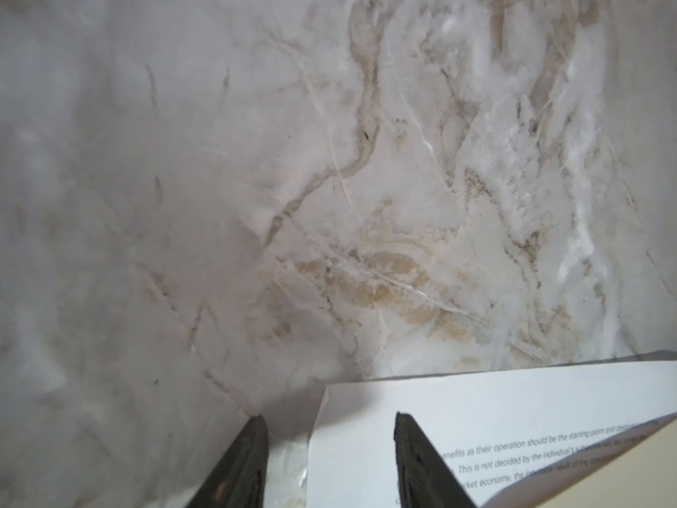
Could you tell me how far apart the surface at (456, 45) and the surface at (477, 321) really are?
a: 5 cm b: 19 cm c: 10 cm d: 3 cm

c

camera distance: the surface at (112, 23) less than the surface at (477, 321)?
a: Yes b: No

a

How far away does the surface at (546, 359) sit from the point where this was shot?
a: 13 cm b: 27 cm c: 110 cm d: 54 cm

a

Depth comparison between the surface at (17, 19) and the surface at (379, 488): which is farther?
a: the surface at (17, 19) b: the surface at (379, 488)

b

